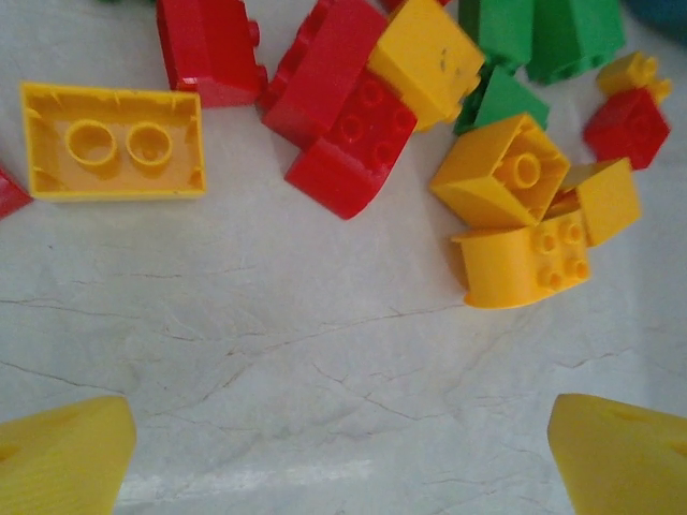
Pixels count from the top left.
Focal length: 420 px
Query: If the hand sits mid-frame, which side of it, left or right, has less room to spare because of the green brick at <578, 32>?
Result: right
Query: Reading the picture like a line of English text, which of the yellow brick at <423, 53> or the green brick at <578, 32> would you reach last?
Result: the green brick
